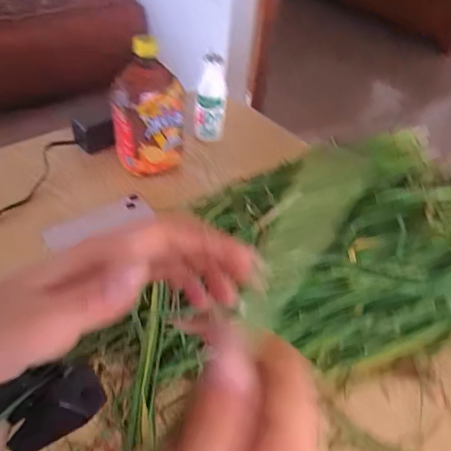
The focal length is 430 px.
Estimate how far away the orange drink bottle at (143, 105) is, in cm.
66.5
